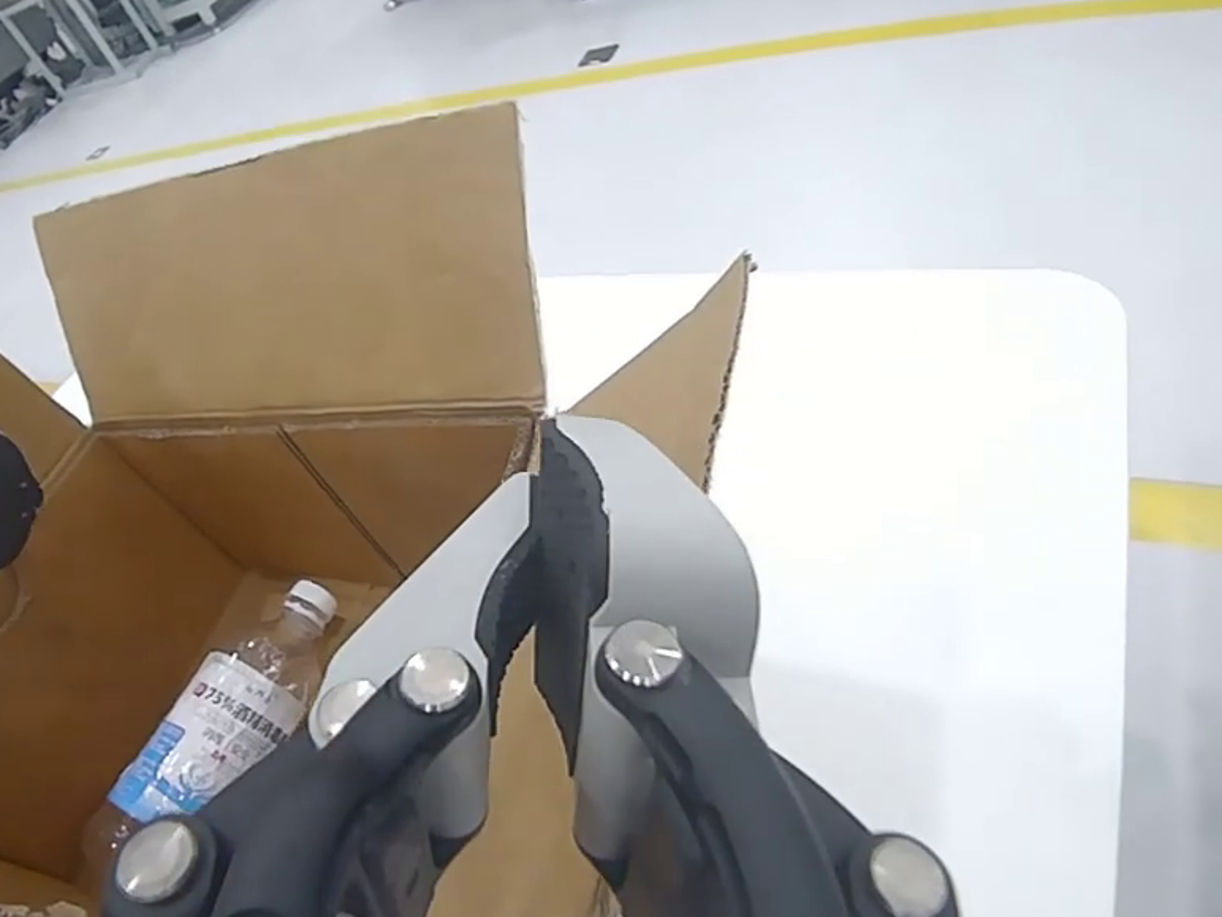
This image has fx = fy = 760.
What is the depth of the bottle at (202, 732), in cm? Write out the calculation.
Actual span: about 17.6 cm
Opposite edges: (83, 832), (322, 634)
Apparent span = sqrt((322 - 83)^2 + (832 - 634)^2) = 310 px
Depth = focal length * actual span / apparent span = 760 * 17.6 / 310 = 43.1 cm
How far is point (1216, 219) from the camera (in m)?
1.23
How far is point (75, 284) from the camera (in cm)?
41.7
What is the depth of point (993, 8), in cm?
185.0
